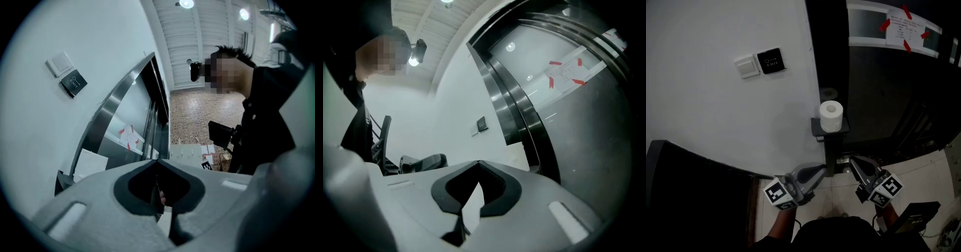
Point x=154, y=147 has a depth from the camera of 1.63 m.
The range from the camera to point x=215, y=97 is 3.45 m.
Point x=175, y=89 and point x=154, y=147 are 4.50 m apart.
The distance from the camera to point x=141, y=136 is 1.11 m.
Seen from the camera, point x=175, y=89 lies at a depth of 4.79 m.
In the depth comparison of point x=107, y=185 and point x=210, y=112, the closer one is point x=107, y=185.
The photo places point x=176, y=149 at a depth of 2.06 m.
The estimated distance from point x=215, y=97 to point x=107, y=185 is 4.97 m.
